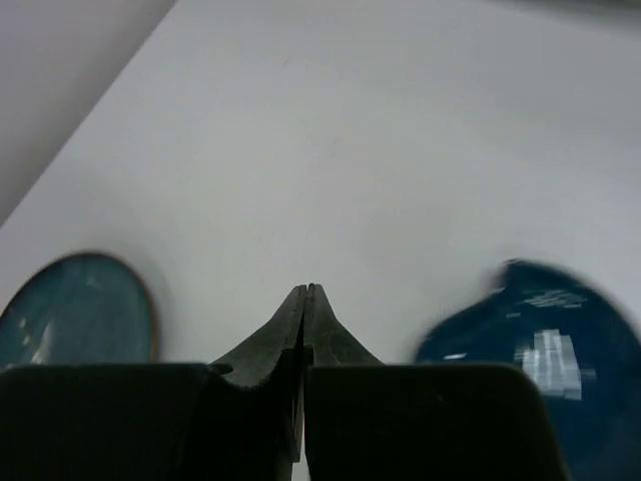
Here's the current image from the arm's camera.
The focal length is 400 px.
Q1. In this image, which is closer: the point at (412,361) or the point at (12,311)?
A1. the point at (412,361)

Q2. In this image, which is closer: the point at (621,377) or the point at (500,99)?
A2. the point at (621,377)

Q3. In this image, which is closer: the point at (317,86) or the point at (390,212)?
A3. the point at (390,212)

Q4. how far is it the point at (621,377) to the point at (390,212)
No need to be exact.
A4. 8 inches

